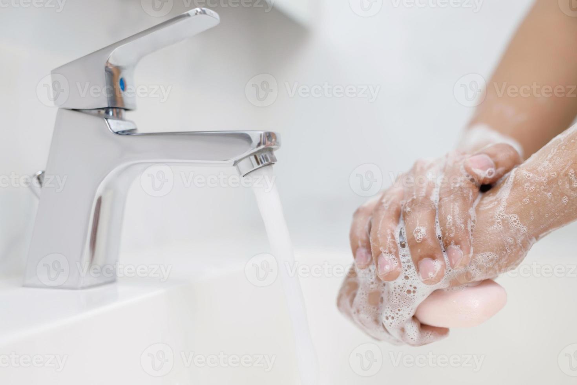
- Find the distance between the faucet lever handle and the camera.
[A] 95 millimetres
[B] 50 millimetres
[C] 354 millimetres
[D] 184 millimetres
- C
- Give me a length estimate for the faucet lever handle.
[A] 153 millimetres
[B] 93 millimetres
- B
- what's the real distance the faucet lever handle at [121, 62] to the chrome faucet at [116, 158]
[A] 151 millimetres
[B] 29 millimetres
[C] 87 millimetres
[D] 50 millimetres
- D
